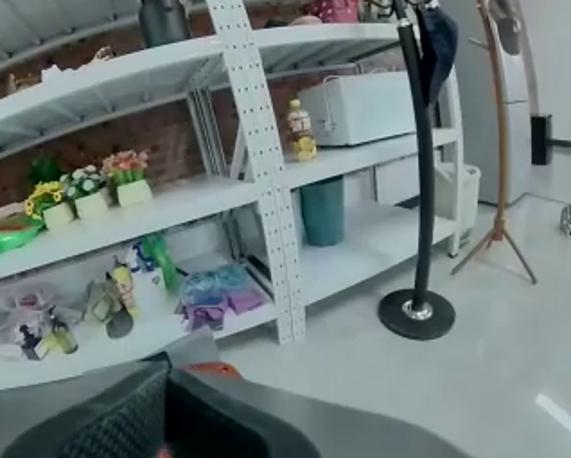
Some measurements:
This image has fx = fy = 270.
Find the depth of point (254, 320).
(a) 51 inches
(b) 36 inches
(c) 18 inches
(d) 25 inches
(b)
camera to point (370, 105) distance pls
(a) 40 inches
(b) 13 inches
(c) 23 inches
(a)
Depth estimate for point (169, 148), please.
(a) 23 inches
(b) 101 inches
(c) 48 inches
(c)
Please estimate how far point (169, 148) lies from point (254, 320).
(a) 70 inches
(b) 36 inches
(b)
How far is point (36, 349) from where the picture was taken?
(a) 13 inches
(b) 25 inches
(b)
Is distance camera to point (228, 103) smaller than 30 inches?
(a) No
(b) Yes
(a)
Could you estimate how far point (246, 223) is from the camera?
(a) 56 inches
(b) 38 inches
(a)
